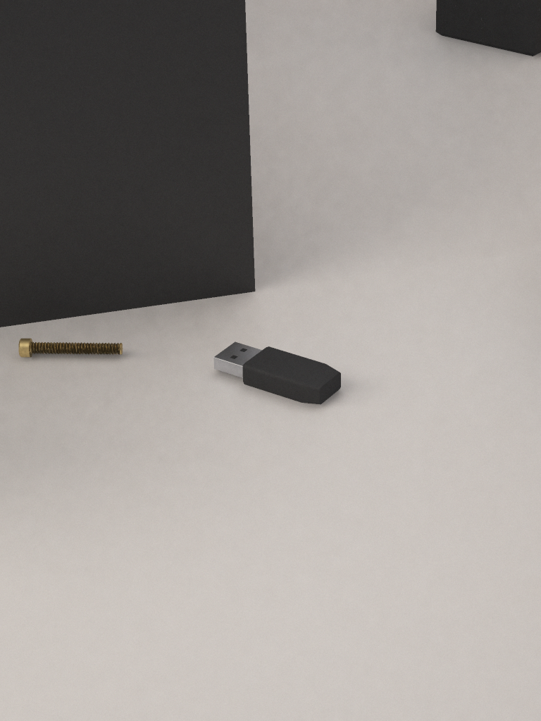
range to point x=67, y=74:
0.573m
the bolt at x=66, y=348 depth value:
0.587m
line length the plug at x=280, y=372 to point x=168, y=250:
0.073m
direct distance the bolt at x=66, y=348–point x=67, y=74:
0.087m
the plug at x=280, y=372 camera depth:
0.562m
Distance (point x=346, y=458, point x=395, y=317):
0.088m
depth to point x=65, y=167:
0.587m
